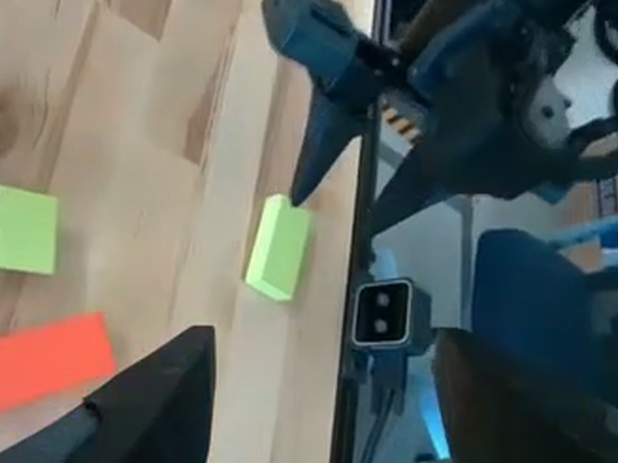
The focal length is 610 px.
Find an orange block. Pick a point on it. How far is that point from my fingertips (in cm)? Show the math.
Where the fingertips would meet: at (338, 359), depth ≈ 11.0 cm
Orange block: at (23, 366), depth ≈ 26.0 cm
Ahead = object depth - fingertip depth = 26.0 - 11.0 = 15.0 cm
Right of the fingertips ≈ -12.0 cm
Down from the fingertips ≈ 2.9 cm
Distance = sqrt(ahead^2 + right^2 + down^2) = sqrt(15.0^2 + (-12.0)^2 + 2.9^2) = 19.4 cm
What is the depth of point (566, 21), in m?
0.245
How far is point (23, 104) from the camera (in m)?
0.298
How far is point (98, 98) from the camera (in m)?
0.328
